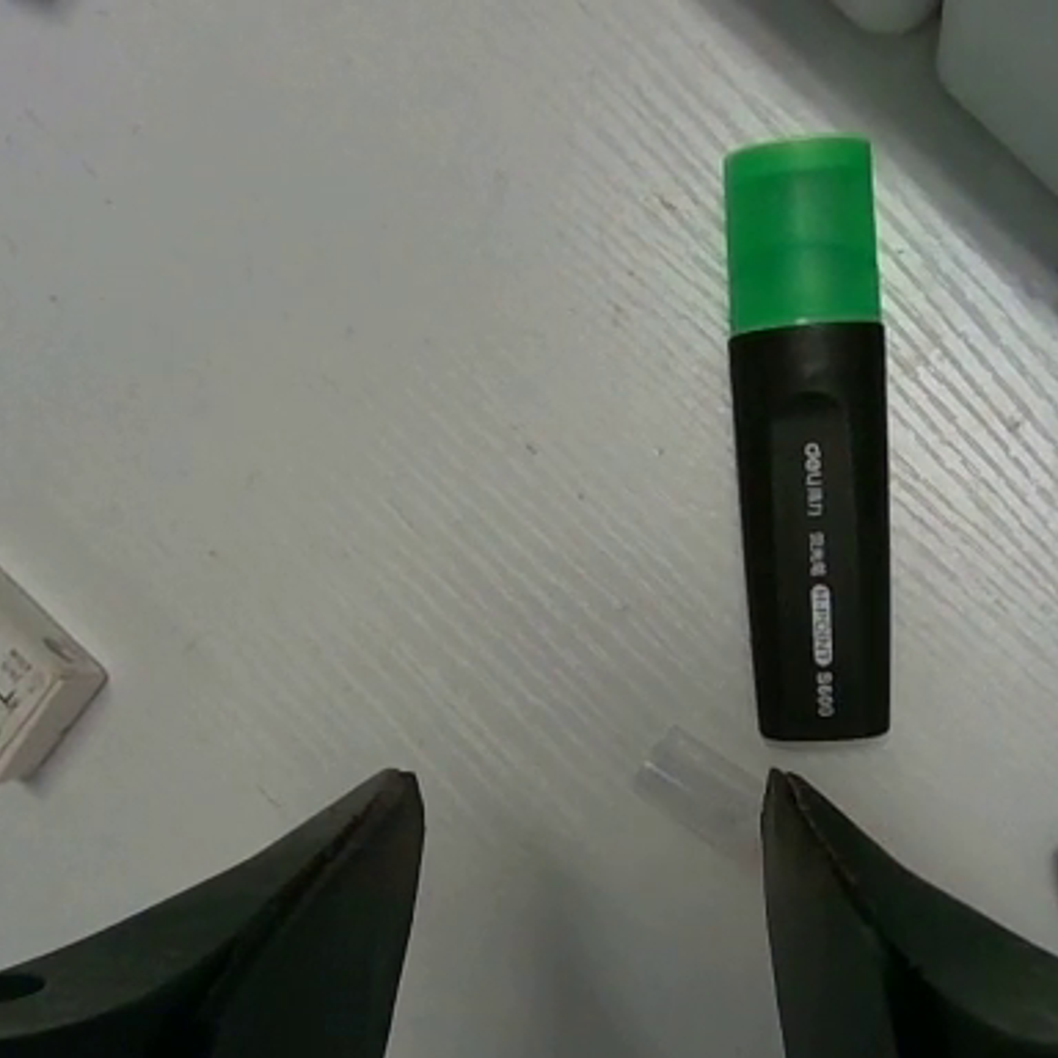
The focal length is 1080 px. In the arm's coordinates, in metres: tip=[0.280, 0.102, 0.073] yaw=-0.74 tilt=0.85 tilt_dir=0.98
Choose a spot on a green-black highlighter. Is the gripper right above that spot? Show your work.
Green-black highlighter: pixel (814, 467)
Spot straight below the gripper: (656, 748)
Offset right in the picture ~ 0.029 m
Offset up in the picture ~ 0.051 m
Picture right, in the arm's axes = (cos(yaw), sin(yaw)) = (cos(-0.74), sin(-0.74)) = (0.738, -0.674)
Picture up, in the arm's axes = (-sin(yaw), cos(yaw)) = (0.674, 0.738)
Move = offset right * picture right + offset up * picture up = 0.029 * (0.738, -0.674) + 0.051 * (0.674, 0.738) = (0.056, 0.018) m
Goal = tip + move = (0.280, 0.102) + (0.056, 0.018) = (0.336, 0.120) m
Length of the move = sqrt(0.056**2 + 0.018**2) = 0.059 m
Lined up (within 0.02 m)? 0.059 >= 0.02, so no
